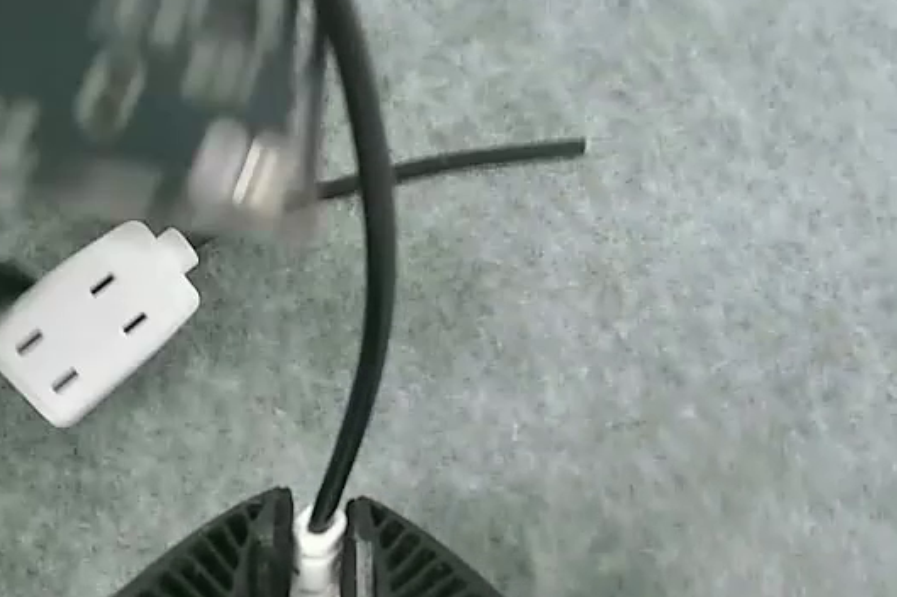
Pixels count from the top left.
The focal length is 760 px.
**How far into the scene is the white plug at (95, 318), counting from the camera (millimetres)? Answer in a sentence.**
The white plug at (95, 318) appears at a camera distance of 187 mm.

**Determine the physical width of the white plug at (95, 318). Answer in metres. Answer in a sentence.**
The real width of the white plug at (95, 318) is roughly 0.030 m.

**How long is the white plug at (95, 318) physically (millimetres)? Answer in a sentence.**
The longest measurement of the white plug at (95, 318) is around 55 mm.

